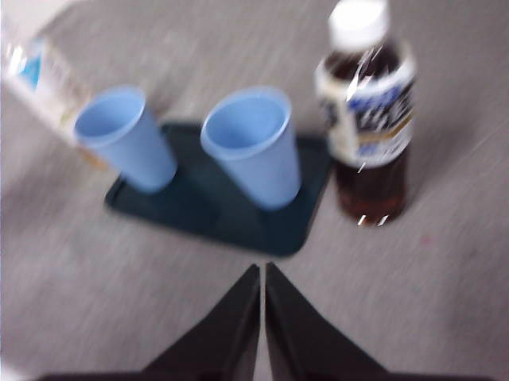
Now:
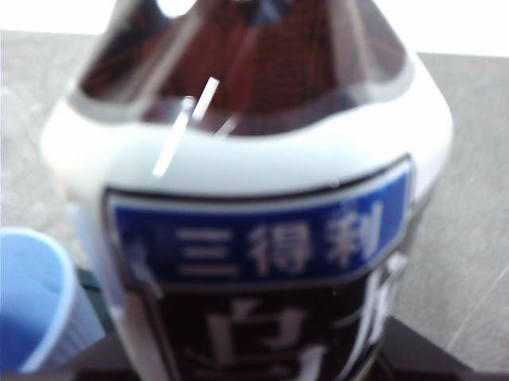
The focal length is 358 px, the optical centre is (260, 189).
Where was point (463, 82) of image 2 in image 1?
out of view
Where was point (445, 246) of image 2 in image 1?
[483, 96]
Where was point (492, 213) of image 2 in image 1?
out of view
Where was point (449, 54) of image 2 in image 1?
out of view
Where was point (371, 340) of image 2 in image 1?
on the gripper
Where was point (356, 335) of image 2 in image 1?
on the gripper
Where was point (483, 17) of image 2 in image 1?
out of view
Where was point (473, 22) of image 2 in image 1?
out of view
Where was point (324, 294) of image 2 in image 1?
on the gripper
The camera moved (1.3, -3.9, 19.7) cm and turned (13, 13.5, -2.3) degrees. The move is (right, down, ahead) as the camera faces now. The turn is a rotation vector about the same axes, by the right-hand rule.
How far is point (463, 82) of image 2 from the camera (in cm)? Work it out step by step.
Same point in image 1: out of view, so can't triangulate
Depth: about 43.8 cm
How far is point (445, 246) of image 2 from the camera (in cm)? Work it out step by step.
Same point in image 1: (483, 96)
Lens distortion: small
With the camera's turn undone = (483, 96) rotated by (-13, -13.5, 2.3) degrees = (376, 191)
Parallax in x = 376 - 445 = -69 px
Pixels from centre = 376 - 260 = 116 px
Depth = (focal length * move right - pixels from centre * move ahead) / parallax = (358 * 1.3 - 116 * 19.7) / (-69) = (465.4 - 2285.2) / (-69) = -1819.8 / (-69) = 26.4 cm
